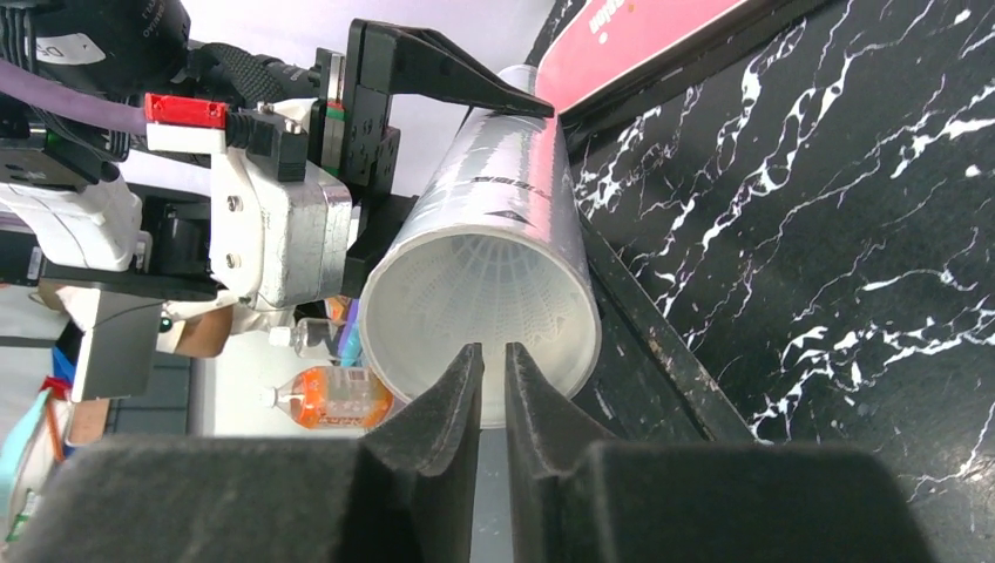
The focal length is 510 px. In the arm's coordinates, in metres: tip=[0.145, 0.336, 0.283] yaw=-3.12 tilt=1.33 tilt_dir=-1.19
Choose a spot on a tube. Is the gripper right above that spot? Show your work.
Tube: at (112, 116)
Going straight down, the gripper lands at: (874, 392)
Gap right in the picture ≈ -0.029 m
Gap up in the picture ≈ 0.058 m
Picture right, in the arm's axes = (cos(yaw), sin(yaw)) = (cos(-3.12), sin(-3.12)) = (-1.000, -0.022)
Picture up, in the arm's axes = (-sin(yaw), cos(yaw)) = (0.022, -1.000)
Move = gap right × picture right + gap up × picture up = -0.029 × (-1.000, -0.022) + 0.058 × (0.022, -1.000) = (0.030, -0.057) m
Goal = tip + move = (0.145, 0.336) + (0.030, -0.057) = (0.175, 0.279) m
Distance to move = √(0.030² + (-0.057)²) = 0.064 m
Lined up (within 0.02 m)? 0.064 ≥ 0.02, so no
